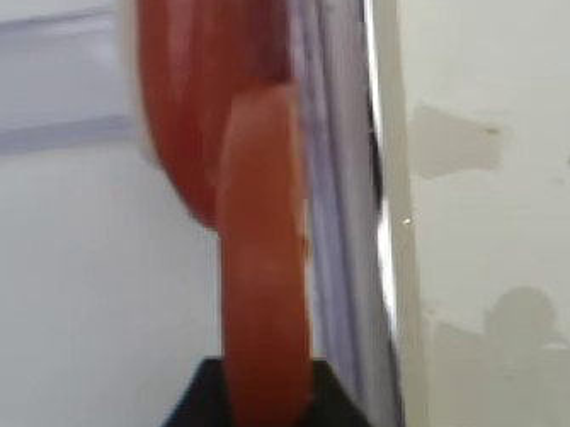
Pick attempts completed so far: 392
> What's the z-distance of the spot near (262,250) from the camera? Roughly is fine.
I'd say 10 cm.
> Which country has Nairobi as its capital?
Nairobi is the capital of Kenya.
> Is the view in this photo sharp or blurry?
Blurry
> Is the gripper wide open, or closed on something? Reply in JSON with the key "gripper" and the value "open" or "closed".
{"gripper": "closed"}
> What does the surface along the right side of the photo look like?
Pale cream with darker patches
> From the camera, how far is the point at (92,370)? Roughly is fine.
About 24 cm from the camera.
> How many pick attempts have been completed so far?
So far, 392 pick attempts have been completed.
